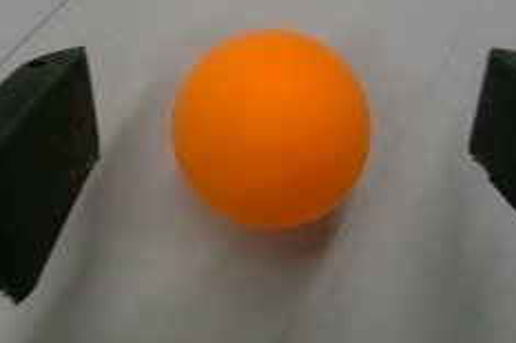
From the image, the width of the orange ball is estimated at 3.7 cm.
